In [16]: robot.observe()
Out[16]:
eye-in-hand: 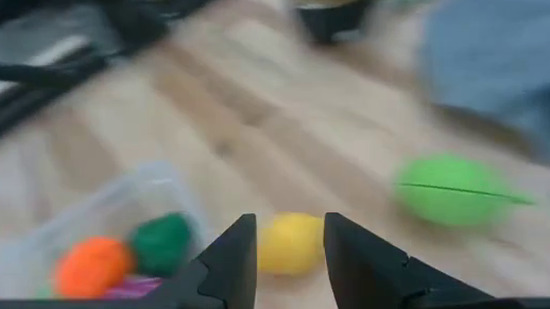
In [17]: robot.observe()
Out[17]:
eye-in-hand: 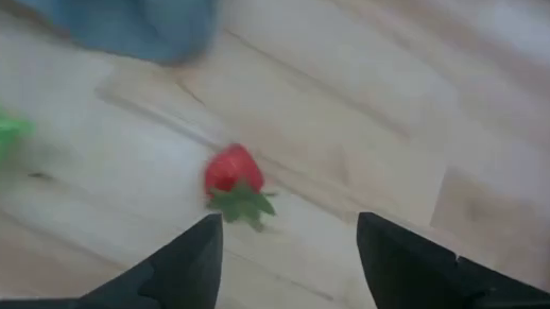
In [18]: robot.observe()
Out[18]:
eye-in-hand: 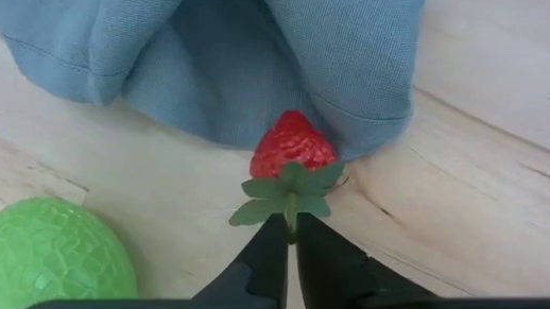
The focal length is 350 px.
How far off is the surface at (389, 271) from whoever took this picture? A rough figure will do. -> 7 centimeters
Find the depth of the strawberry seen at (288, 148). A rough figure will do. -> 12 centimeters
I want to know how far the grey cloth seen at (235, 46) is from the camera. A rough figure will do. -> 15 centimeters
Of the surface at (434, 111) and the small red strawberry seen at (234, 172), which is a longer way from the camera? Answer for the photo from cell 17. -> the surface at (434, 111)
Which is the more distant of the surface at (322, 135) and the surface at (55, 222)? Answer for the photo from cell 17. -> the surface at (322, 135)
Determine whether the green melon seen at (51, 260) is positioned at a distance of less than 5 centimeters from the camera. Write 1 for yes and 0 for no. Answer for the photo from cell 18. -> 0
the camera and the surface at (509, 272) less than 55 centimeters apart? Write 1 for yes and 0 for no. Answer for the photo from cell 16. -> 1
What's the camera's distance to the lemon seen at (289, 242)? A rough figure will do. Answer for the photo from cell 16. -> 24 centimeters
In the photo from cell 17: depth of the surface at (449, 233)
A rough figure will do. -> 22 centimeters
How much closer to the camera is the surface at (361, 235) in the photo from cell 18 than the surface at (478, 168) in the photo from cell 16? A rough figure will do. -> 10 centimeters
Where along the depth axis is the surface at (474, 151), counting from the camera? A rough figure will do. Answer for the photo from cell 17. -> 24 centimeters
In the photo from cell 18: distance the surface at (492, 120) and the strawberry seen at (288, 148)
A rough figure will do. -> 8 centimeters
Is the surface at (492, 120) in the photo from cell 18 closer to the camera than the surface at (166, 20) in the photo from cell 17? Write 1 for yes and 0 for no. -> 1
